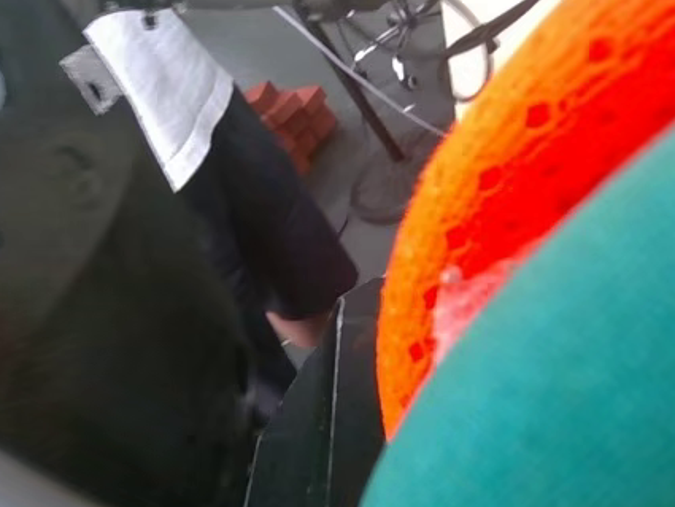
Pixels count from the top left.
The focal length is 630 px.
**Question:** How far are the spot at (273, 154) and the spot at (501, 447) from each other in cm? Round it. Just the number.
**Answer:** 82

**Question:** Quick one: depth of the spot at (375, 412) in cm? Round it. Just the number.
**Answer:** 7

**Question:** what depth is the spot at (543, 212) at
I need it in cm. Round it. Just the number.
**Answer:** 6

